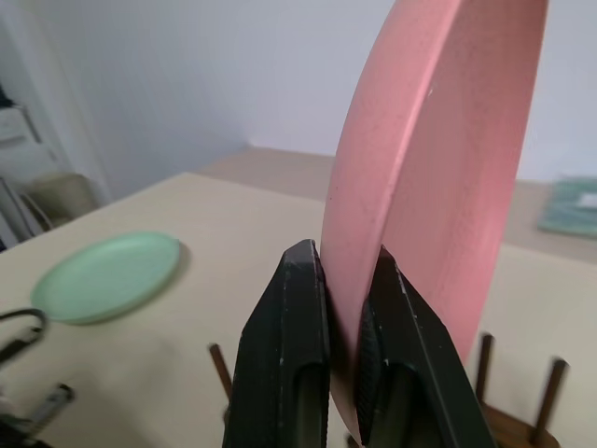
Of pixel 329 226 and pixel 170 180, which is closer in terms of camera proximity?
pixel 329 226

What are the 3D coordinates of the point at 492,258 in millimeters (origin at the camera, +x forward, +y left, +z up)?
(207, -112, -19)

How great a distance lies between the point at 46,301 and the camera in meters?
0.49

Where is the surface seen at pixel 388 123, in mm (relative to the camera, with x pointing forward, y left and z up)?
(62, -16, 17)

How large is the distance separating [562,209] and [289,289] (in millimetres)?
538

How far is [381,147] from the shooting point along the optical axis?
0.205ft

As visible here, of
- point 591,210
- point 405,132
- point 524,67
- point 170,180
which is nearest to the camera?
point 405,132

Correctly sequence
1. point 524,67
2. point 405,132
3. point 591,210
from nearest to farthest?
point 405,132 → point 524,67 → point 591,210

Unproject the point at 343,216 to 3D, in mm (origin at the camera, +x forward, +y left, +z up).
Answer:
(68, -9, 1)

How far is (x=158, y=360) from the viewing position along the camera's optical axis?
14.45 inches

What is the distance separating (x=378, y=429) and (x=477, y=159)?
0.530 ft

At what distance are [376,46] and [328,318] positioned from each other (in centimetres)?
5.4

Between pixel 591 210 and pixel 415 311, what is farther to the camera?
pixel 591 210

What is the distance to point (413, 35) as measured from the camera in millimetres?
64

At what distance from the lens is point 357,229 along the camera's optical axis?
0.213 ft

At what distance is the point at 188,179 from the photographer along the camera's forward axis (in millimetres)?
852

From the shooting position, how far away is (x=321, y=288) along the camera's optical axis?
66 mm

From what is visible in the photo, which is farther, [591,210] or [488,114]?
[591,210]

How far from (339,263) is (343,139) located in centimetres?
2.4

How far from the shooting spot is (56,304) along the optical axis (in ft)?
1.59

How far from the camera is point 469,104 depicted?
6.44 inches

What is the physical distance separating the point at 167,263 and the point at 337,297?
1.605 ft

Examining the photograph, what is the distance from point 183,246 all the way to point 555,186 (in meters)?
0.55
